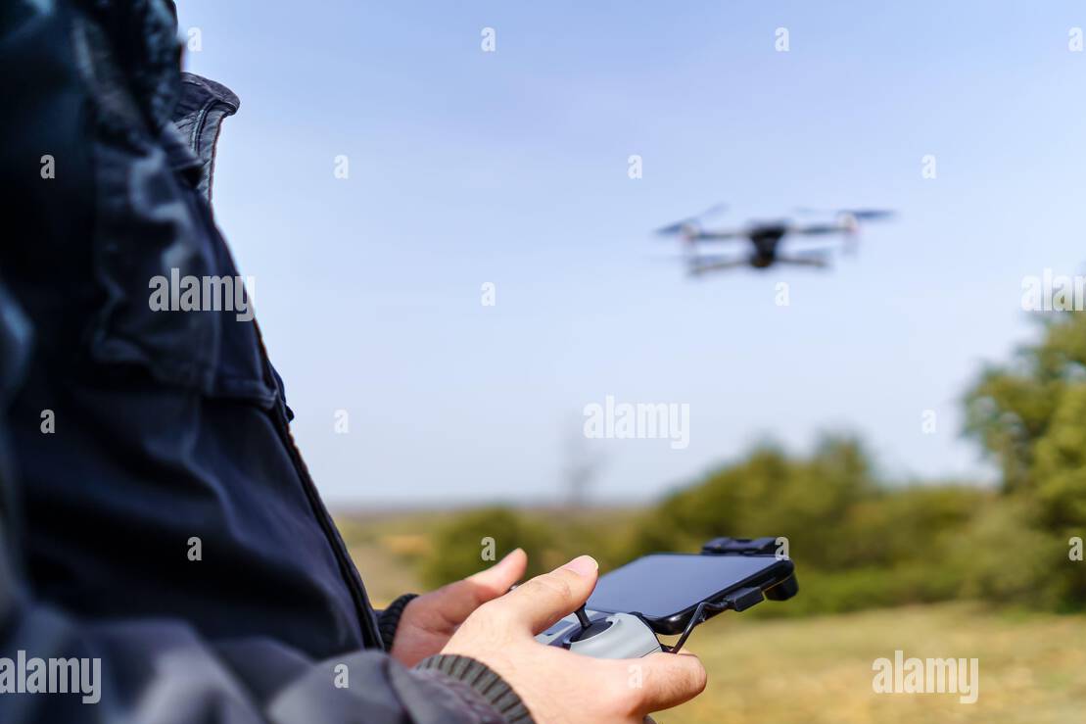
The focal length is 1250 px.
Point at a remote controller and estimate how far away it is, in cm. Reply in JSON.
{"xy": [682, 623], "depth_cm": 67.9}
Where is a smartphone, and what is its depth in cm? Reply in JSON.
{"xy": [686, 584], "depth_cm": 74.9}
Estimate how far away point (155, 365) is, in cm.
46.5
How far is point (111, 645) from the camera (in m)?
0.420
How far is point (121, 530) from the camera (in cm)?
45.0
